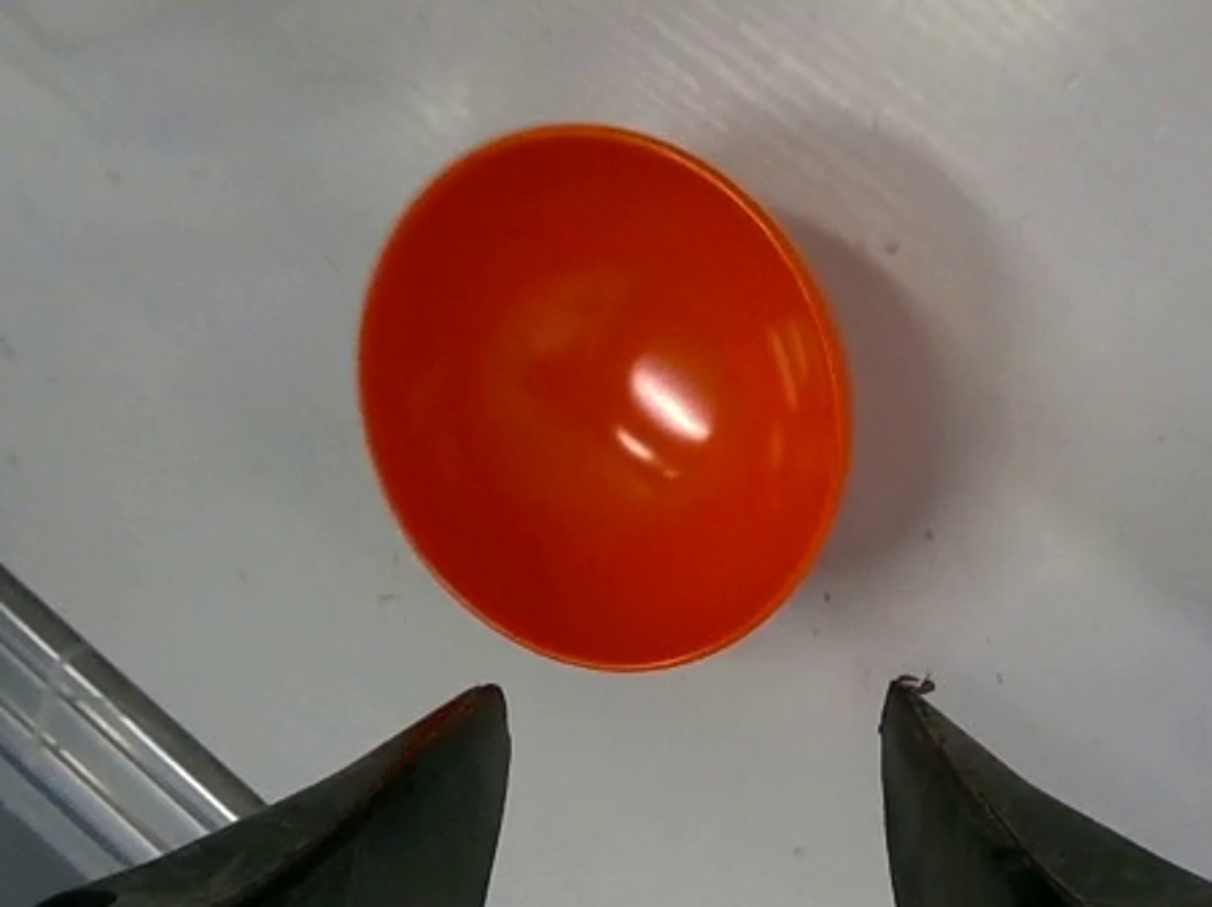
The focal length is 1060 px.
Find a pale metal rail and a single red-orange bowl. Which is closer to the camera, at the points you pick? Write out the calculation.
Pale metal rail: pixel (33, 684), depth ~ 40.7 cm
Single red-orange bowl: pixel (607, 396), depth ~ 25.8 cm
Comparison: 25.8 < 40.7
Closer to the camera: single red-orange bowl
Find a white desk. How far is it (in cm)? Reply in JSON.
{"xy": [1191, 294], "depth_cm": 22.0}
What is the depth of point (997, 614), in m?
0.258
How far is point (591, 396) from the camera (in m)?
0.258
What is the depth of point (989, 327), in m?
0.237
